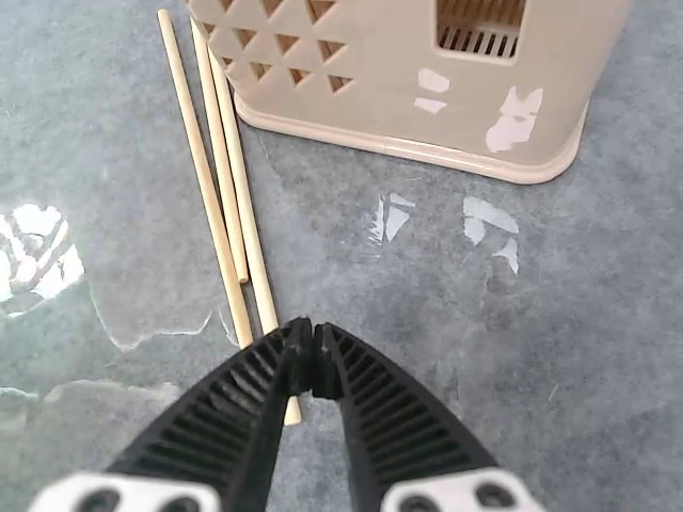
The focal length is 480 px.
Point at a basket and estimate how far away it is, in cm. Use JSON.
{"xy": [475, 85], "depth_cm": 15.0}
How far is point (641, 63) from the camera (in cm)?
19.7
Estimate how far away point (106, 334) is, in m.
0.189
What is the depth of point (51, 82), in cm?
25.0
